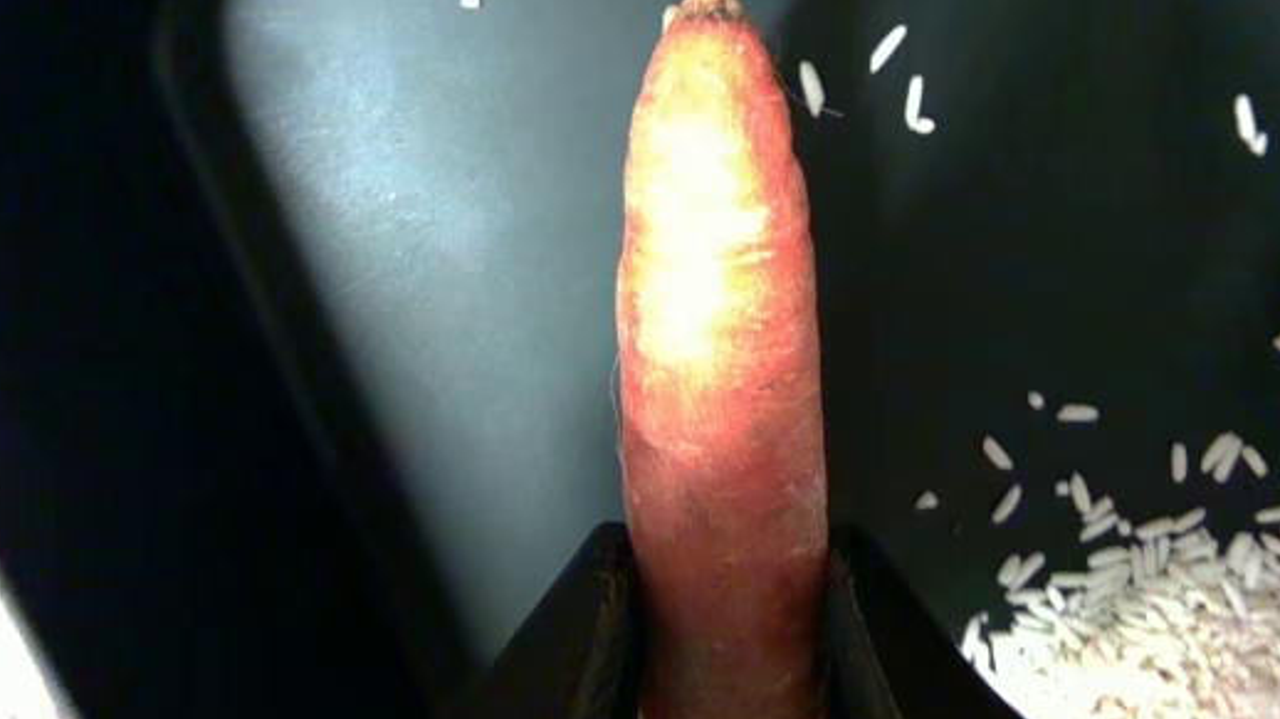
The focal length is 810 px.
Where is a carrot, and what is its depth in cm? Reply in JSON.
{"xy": [720, 352], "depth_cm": 7.8}
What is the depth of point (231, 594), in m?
0.087
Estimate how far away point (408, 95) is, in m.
0.101
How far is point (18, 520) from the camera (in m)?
0.066
